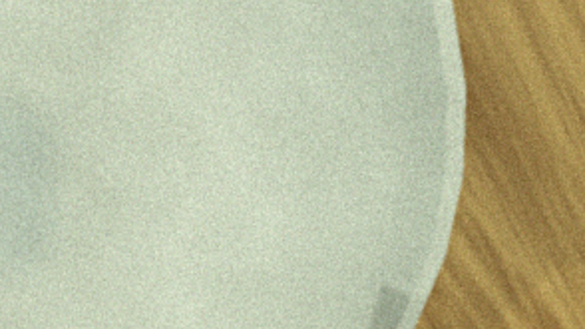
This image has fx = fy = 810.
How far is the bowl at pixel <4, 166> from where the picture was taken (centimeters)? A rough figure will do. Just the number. 17
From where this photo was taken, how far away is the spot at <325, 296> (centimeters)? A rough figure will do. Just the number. 17
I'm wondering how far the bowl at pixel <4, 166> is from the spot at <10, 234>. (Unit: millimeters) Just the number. 16
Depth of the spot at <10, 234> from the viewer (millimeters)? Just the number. 175
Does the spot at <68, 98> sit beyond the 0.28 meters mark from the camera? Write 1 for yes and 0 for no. 0
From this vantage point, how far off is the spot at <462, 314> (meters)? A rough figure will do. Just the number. 0.20
